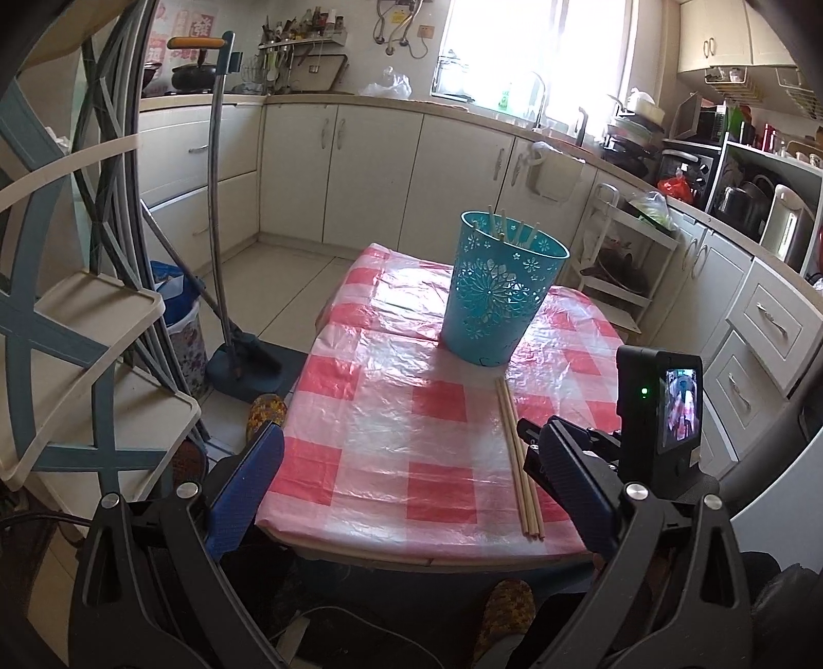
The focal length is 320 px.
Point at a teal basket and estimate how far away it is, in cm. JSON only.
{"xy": [501, 282], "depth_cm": 30.9}
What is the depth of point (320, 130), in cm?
113.0
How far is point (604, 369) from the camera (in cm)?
42.4
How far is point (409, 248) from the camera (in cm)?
139.7
